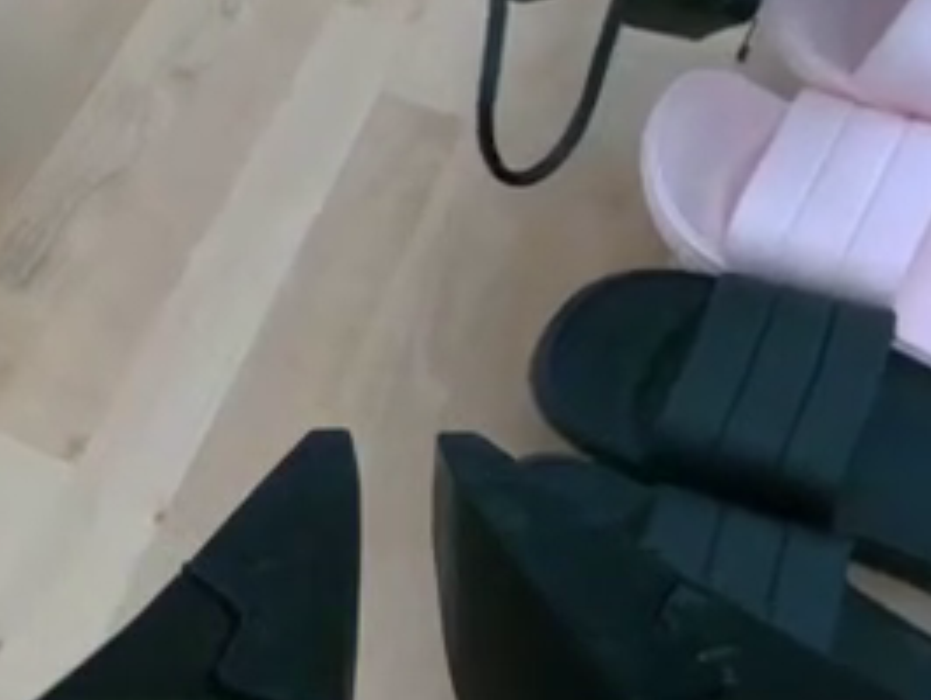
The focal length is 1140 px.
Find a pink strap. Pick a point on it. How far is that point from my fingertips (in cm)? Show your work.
Where the fingertips would meet: at (408, 492), depth ≈ 11.0 cm
Pink strap: at (859, 173), depth ≈ 47.3 cm
Forward = object depth − fingertip depth = 47.3 − 11.0 = 36.3 cm
Right of the fingertips ≈ 22.3 cm
Down from the fingertips ≈ -7.0 cm
Distance = √(forward² + right² + down²) = √(36.3² + 22.3² + (-7.0)²) = 43.2 cm
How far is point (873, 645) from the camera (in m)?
0.40
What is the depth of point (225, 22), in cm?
63.1
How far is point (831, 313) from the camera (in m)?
0.45
